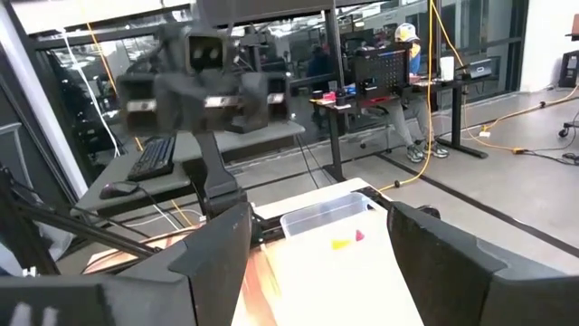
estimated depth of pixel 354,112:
93.6 in
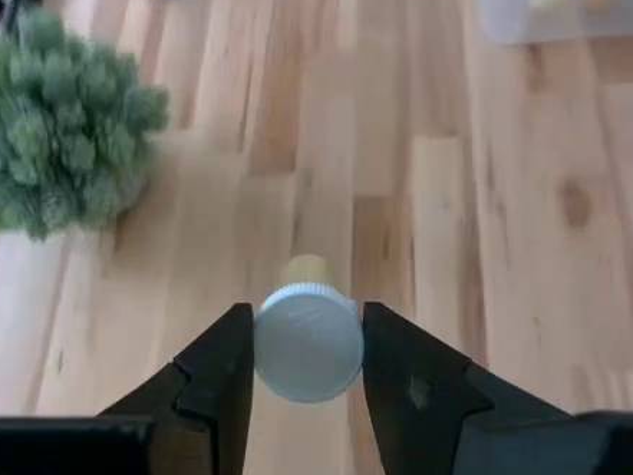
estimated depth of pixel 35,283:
13.6 in
